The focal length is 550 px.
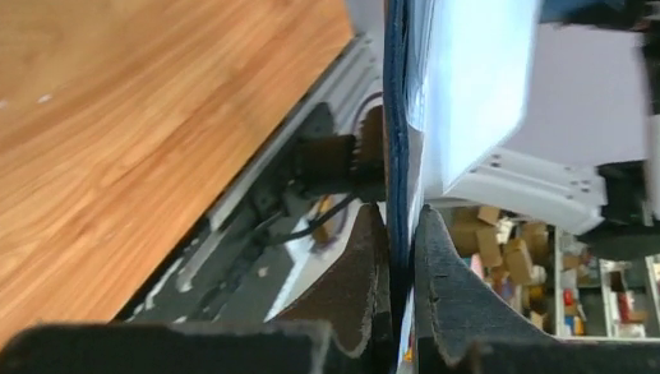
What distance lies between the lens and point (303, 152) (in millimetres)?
585

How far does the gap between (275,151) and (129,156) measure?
186mm

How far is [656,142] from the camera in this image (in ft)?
1.370

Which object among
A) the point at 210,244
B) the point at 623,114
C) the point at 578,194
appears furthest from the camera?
the point at 623,114

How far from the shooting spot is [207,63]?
0.480m

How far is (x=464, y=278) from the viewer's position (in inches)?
3.64

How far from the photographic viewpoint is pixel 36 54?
0.340 meters

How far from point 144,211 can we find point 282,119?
0.214 m

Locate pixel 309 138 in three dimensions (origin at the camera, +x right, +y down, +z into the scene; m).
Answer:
(-0.020, -0.053, 0.605)

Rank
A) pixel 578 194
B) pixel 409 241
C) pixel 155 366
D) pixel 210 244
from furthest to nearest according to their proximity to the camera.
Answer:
1. pixel 578 194
2. pixel 210 244
3. pixel 409 241
4. pixel 155 366

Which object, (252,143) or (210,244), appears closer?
(210,244)

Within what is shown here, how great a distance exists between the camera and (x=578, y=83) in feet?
2.448

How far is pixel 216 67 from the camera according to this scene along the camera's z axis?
1.604 ft

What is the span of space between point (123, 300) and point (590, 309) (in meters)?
4.313

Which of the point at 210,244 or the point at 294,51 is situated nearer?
the point at 210,244

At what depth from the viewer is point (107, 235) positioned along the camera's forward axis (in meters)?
0.380

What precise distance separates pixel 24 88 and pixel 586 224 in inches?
18.34

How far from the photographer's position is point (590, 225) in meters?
0.512

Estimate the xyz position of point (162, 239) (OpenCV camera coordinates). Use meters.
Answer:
(-0.119, 0.037, 0.424)

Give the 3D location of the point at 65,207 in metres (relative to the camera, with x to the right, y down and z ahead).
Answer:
(-0.155, 0.011, 0.353)

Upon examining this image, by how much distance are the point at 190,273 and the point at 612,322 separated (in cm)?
422.7

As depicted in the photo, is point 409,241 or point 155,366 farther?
point 409,241

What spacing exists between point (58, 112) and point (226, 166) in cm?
16.3
